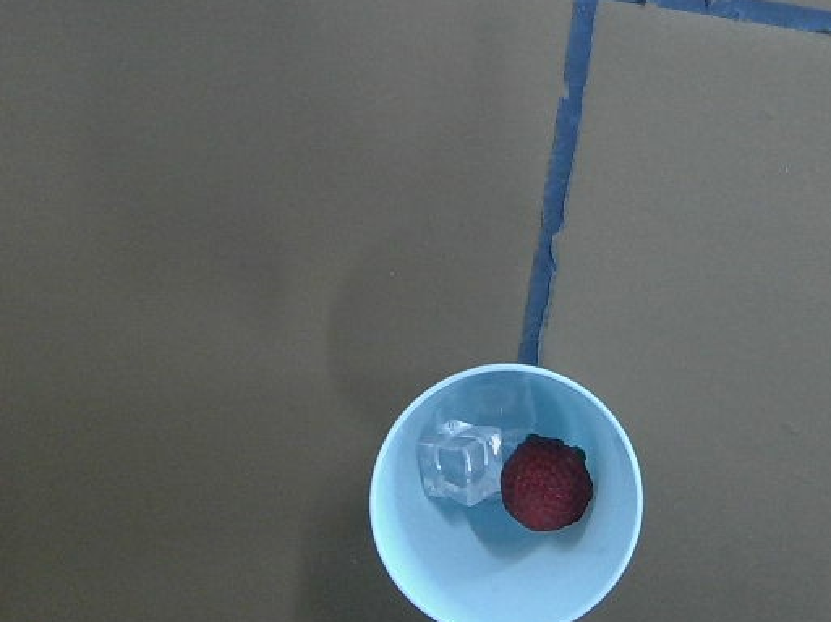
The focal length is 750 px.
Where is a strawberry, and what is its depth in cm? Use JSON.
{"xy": [545, 480], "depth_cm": 25.6}
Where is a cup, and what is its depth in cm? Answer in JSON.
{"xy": [491, 577], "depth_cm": 24.1}
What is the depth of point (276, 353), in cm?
29.4
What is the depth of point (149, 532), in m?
0.29
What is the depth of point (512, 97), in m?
0.30
